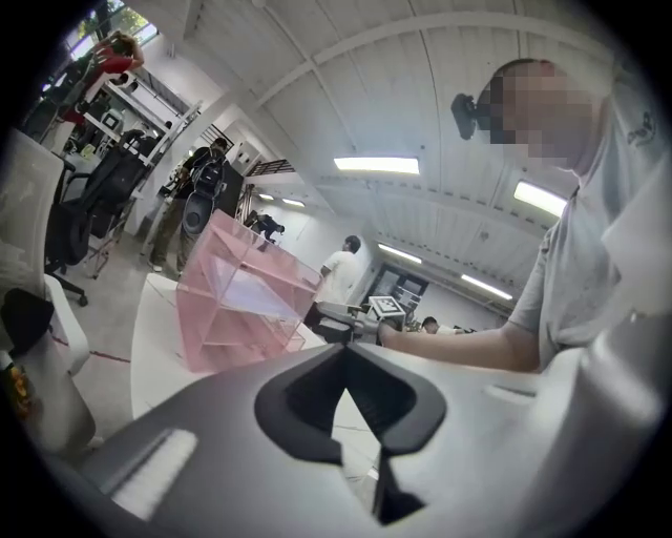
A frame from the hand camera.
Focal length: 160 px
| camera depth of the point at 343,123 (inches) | 68.4 |
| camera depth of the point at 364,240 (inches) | 168.1 |
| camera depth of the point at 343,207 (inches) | 166.3 |
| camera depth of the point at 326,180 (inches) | 127.9 |
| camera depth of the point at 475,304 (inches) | 157.7 |
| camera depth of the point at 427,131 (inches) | 50.6 |
